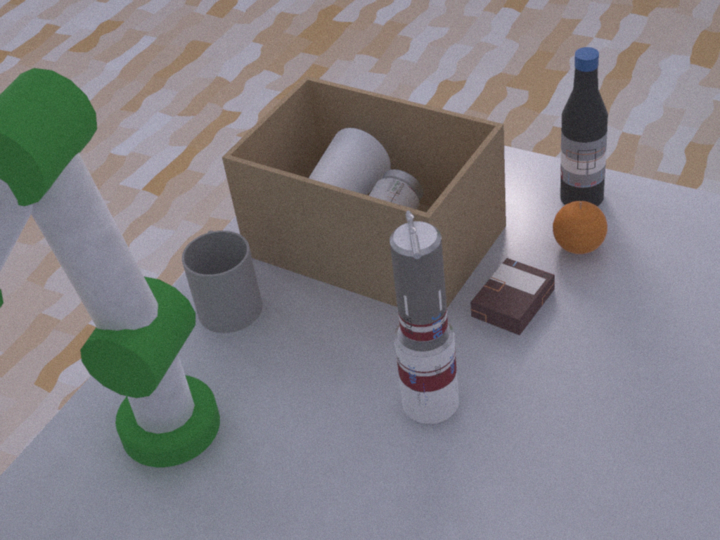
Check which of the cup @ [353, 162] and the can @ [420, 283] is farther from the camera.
cup

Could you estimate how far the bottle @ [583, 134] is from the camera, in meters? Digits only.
1.45

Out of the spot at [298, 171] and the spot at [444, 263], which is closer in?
spot at [444, 263]

